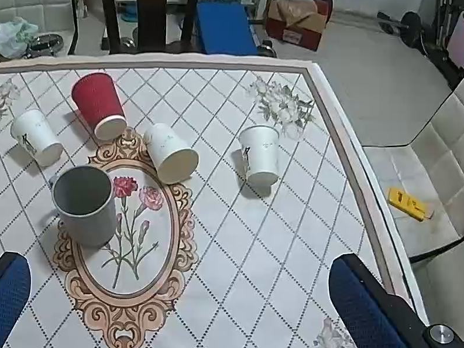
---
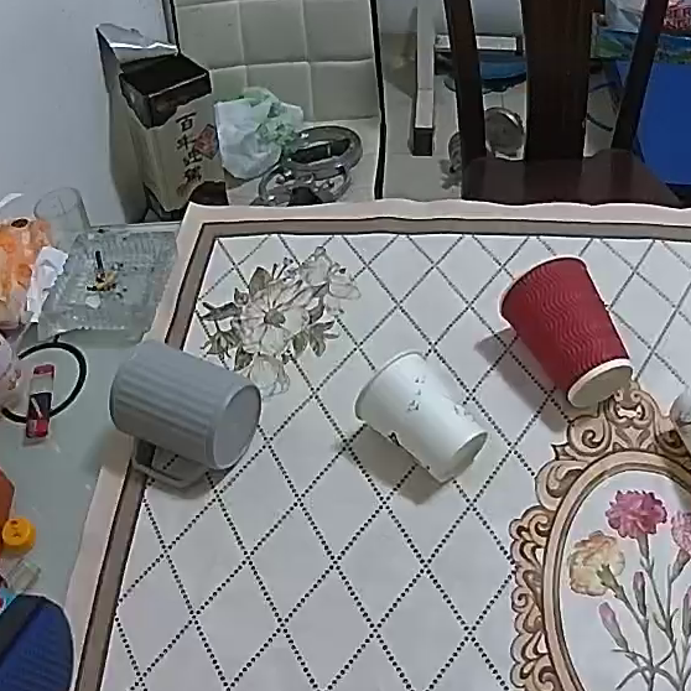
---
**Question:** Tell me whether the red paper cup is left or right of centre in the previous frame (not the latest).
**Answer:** left

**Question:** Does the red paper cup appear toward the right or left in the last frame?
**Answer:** right

